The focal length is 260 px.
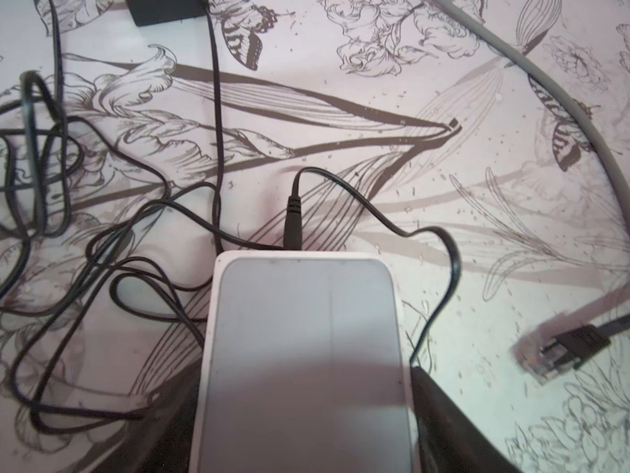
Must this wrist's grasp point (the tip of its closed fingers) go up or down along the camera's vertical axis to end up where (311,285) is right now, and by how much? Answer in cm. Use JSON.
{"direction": "up", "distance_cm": 3.2}

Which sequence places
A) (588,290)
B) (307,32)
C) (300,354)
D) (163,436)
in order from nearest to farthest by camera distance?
(163,436) → (300,354) → (588,290) → (307,32)

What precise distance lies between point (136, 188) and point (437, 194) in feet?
0.544

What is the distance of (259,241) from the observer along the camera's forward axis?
0.131m

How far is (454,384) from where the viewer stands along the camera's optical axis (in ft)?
0.418

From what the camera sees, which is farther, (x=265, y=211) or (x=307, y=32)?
(x=307, y=32)

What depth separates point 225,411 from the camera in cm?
8.2

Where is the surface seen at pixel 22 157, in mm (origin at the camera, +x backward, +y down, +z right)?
(-121, -35, -141)

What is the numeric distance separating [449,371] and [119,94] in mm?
219

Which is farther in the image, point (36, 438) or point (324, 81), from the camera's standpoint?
point (324, 81)

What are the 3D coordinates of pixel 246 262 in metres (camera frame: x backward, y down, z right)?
(-0.099, 0.009, -0.026)

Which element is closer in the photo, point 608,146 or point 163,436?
point 163,436

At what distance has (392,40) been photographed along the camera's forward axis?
0.207m

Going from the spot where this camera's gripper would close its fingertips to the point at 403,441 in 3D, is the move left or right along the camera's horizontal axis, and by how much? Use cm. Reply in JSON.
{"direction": "right", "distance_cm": 3.2}

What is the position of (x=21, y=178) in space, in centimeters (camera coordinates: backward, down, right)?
(-11.8, -2.6, -13.8)

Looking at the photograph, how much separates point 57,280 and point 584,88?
1.258 feet

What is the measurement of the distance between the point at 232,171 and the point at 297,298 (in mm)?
80

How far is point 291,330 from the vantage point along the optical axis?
0.302ft

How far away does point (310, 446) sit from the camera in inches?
3.19

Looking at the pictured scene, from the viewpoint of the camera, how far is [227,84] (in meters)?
0.160

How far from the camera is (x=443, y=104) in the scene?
0.632 feet

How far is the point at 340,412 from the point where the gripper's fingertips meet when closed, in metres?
0.016

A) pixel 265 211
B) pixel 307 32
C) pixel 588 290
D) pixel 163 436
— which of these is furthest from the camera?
pixel 307 32

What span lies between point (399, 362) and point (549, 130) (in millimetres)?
218

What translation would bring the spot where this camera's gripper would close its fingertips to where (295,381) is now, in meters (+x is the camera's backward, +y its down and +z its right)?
(0.008, -0.005, -0.002)

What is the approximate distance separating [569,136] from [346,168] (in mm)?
183

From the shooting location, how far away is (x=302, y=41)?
18.7 cm
